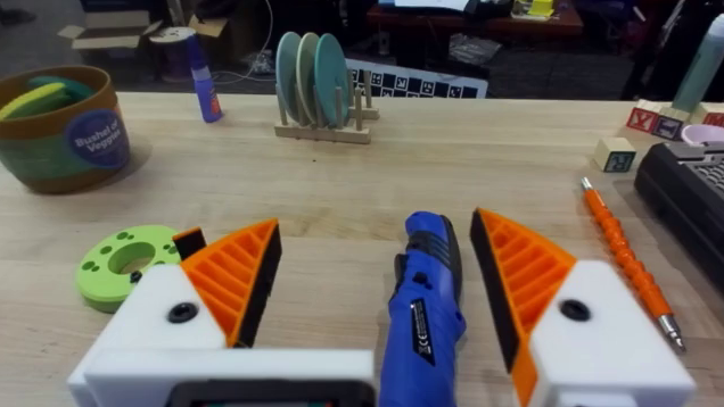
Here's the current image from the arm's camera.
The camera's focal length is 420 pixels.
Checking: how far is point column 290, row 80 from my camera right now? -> 52 centimetres
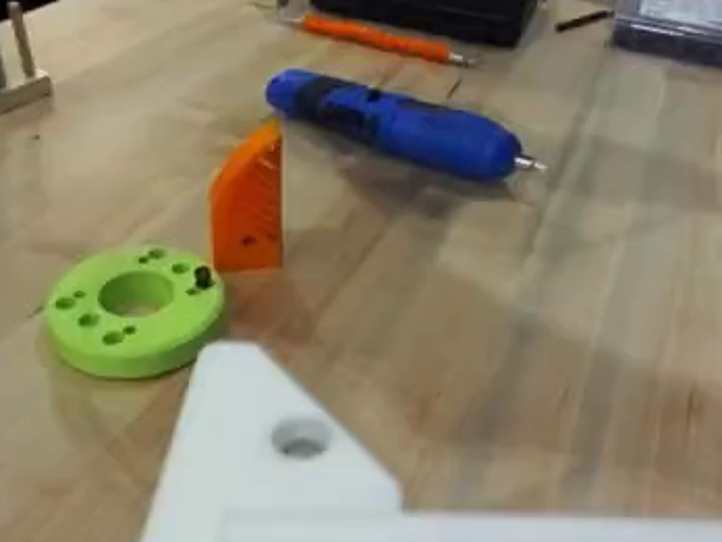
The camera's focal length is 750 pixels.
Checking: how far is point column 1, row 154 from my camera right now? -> 54 centimetres
